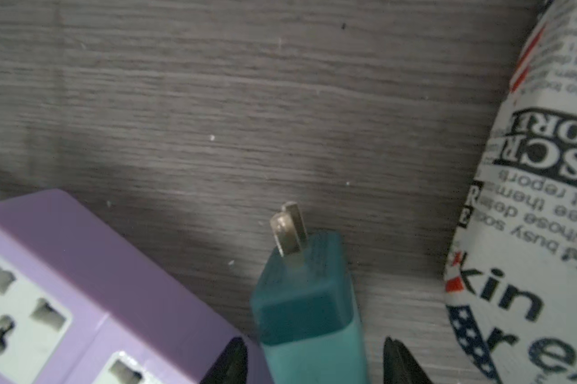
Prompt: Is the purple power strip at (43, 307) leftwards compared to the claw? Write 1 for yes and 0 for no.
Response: 1

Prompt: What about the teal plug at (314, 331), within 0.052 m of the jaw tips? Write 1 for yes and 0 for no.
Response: 1

